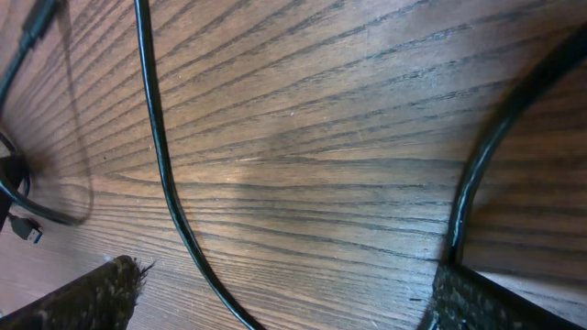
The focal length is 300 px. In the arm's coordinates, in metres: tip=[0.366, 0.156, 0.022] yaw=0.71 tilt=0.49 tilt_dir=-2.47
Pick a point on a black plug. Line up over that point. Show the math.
Black plug: pixel (25, 225)
Where the gripper would land: (327, 223)
Offset right in the picture ≈ -0.345 m
Offset up in the picture ≈ -0.121 m
Picture right, in the arm's axes = (cos(yaw), sin(yaw)) = (cos(0.71), sin(0.71)) = (0.758, 0.652)
Picture up, in the arm's axes = (-sin(yaw), cos(yaw)) = (-0.652, 0.758)
Move = offset right * picture right + offset up * picture up = -0.345 * (0.758, 0.652) + (-0.121) * (-0.652, 0.758) = (-0.183, -0.317) m
Target = tip + move = (0.366, 0.156) + (-0.183, -0.317) = (0.183, -0.161) m
Distance to move = sqrt((-0.183)^2 + (-0.317)^2) = 0.366 m
Lined up before moving (within 0.02 m)? 0.366 >= 0.02, so no
